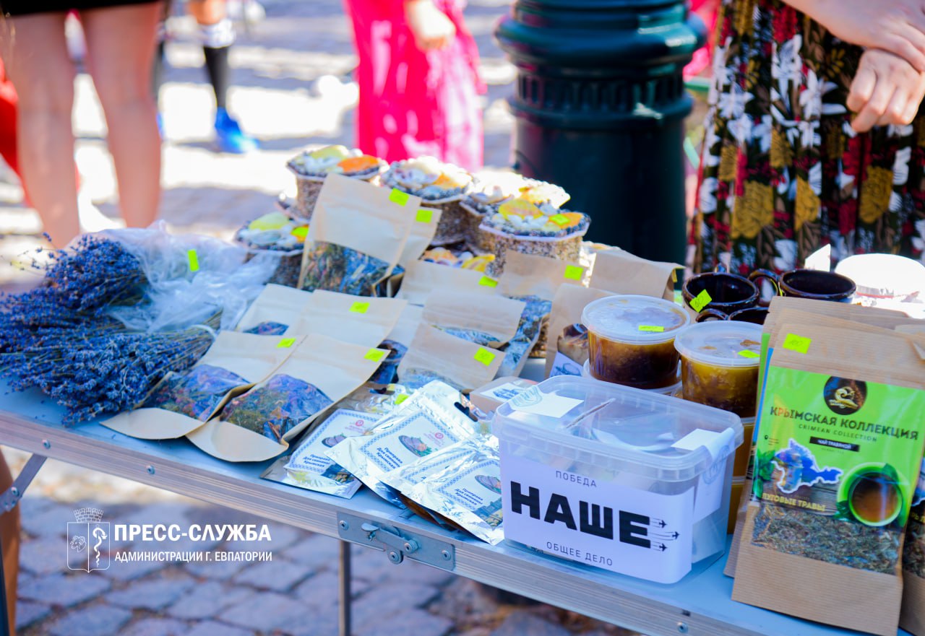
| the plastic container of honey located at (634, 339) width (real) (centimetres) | 10 |
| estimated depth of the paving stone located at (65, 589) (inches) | 86 |
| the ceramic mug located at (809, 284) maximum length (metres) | 0.11 |
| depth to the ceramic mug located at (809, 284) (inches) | 57 |
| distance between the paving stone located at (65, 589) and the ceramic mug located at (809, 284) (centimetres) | 132 |
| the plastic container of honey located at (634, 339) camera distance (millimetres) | 1405 |
